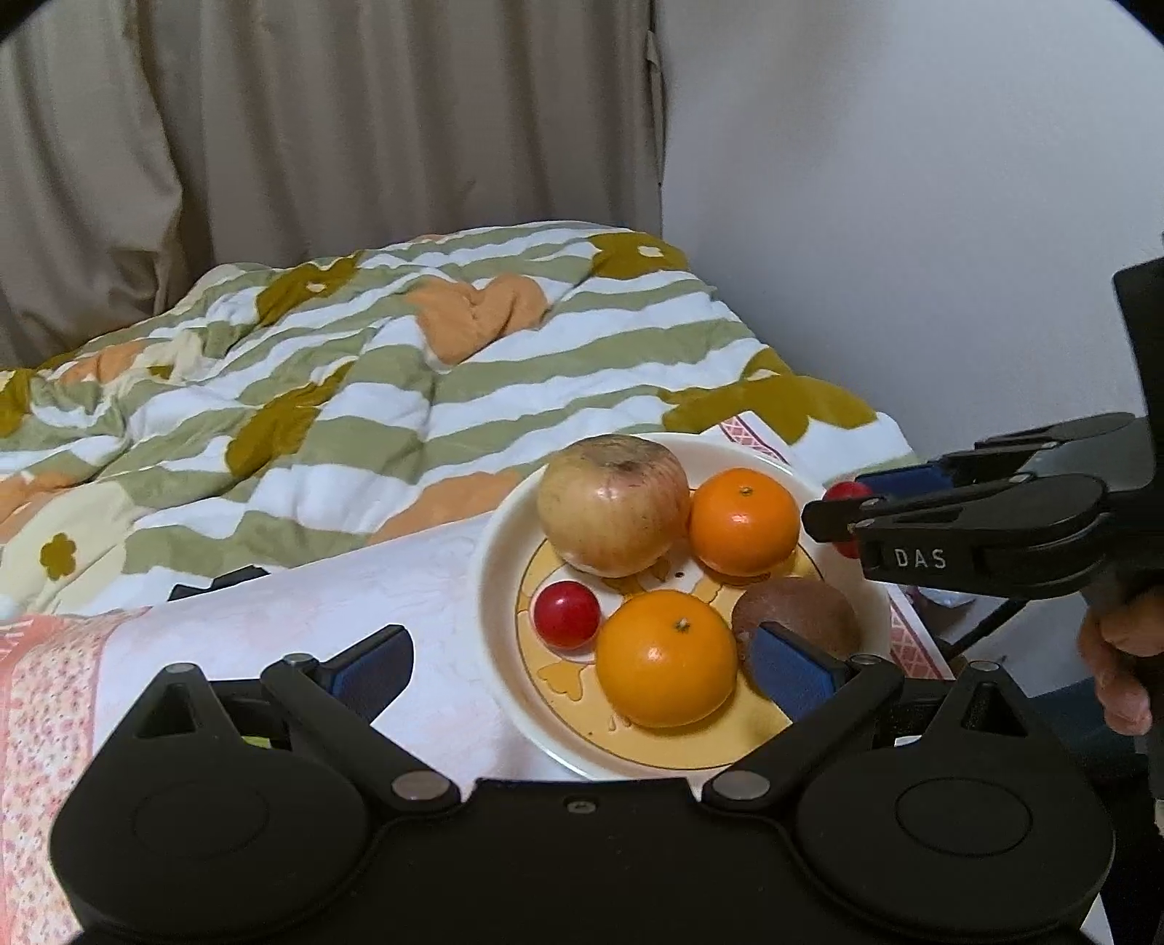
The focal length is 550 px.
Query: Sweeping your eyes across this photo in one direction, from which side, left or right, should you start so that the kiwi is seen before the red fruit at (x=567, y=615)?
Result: right
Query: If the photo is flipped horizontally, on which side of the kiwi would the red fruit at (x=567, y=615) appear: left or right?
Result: right
